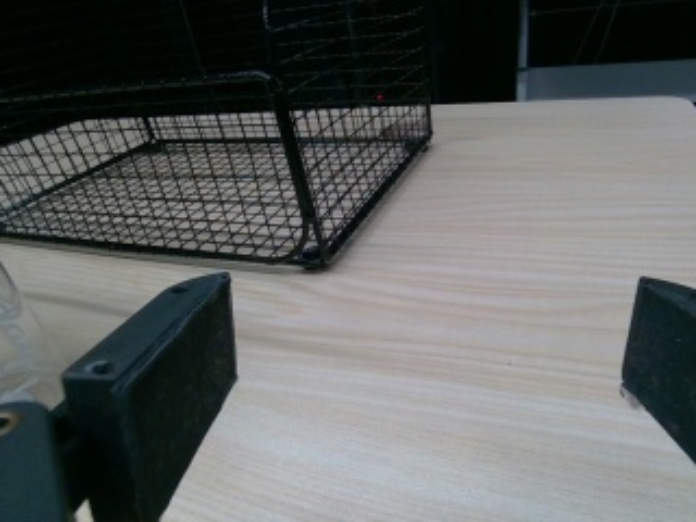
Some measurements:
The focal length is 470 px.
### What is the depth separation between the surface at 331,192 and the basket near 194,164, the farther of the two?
Something like 121 mm.

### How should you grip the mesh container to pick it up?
Pinch its wire rim firmly.

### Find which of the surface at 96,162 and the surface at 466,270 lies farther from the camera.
The surface at 96,162 is deeper.

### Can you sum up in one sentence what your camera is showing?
A black wire mesh basket sits on a pale wood-grain table, with my two dark gripper fingers open in the foreground and part of something clear at the left edge.

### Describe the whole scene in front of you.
I'm looking across a light tabletop with a wood-grain pattern, where a black wire container stands toward the back left. My open gripper fingers reach in from both sides, and a transparent object is partly visible at the left edge. Beyond the table it is mostly dark, with a small red spot of light and a greyish surface at the upper right.

